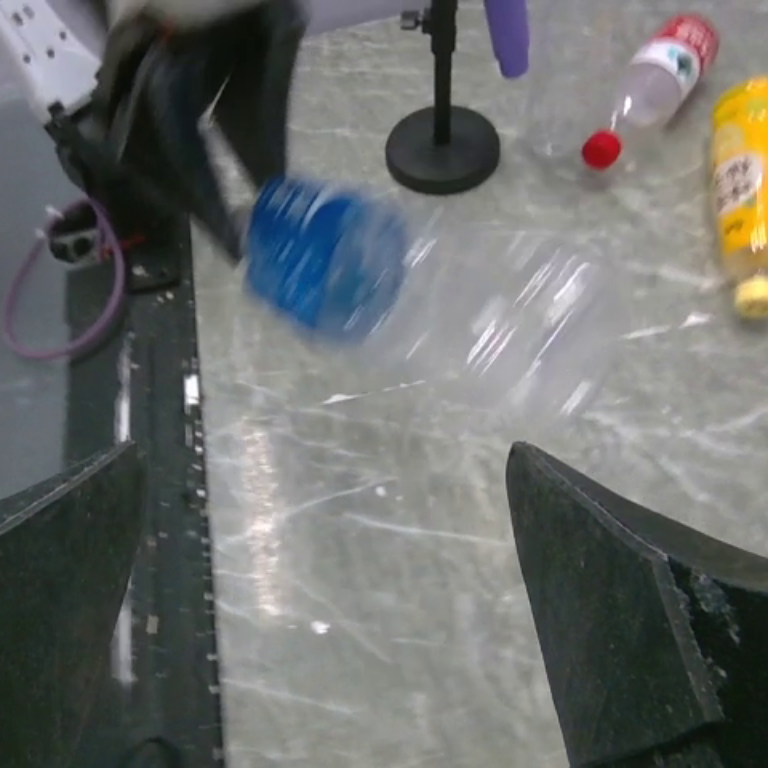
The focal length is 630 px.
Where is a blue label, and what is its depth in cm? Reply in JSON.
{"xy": [327, 248], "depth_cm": 27.4}
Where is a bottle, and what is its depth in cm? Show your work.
Location: (672, 63)
Edge pixels: (622, 74), (674, 114)
Size in the image = sqrt((674 - 622)**2 + (114 - 74)**2) = 66 px
Actual size ~ 6.1 cm
Distance = focal length * actual size / size in the image = 630 * 6.1 / 66 = 58.2 cm
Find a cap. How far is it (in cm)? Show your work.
Location: (760, 295)
Edge pixels: (758, 276), (758, 317)
Size in the image = 317 - 276 = 41 px
Actual size ~ 3.3 cm
Distance = focal length * actual size / size in the image = 630 * 3.3 / 41 = 50.7 cm
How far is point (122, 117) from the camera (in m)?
0.285
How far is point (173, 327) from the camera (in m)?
0.577
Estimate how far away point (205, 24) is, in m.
0.246
